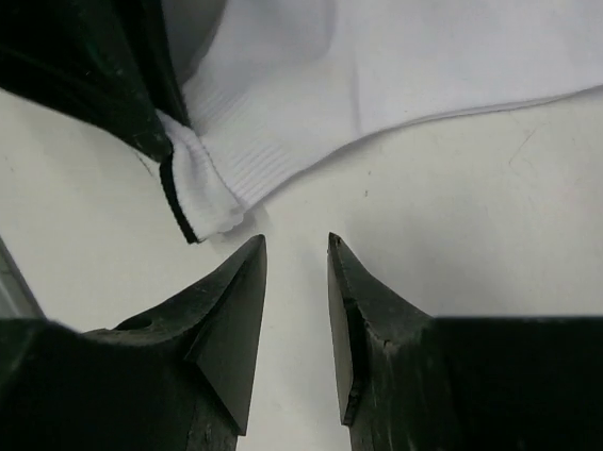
Q: In this wrist-cam shot, is the white sock on the left or the right side of the fingers?
A: right
Q: How deep is the white sock relative to the fingertips, in the gripper's pointing direction (millimetres)?
A: roughly 93 mm
